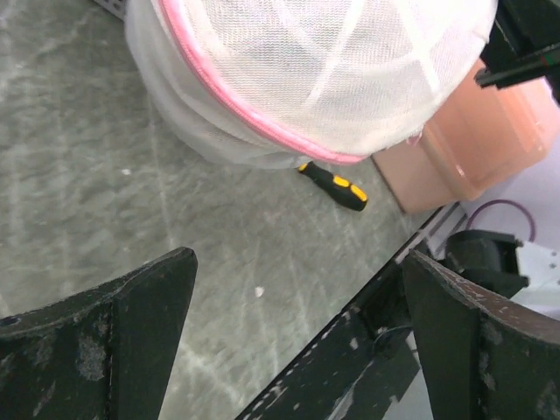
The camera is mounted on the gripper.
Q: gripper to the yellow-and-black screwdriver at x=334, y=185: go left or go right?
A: Right
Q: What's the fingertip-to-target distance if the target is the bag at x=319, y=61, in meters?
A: 0.082 meters
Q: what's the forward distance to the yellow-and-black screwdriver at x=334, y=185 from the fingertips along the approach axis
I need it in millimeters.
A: 238 millimeters
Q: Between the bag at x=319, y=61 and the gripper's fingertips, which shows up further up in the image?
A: The bag at x=319, y=61
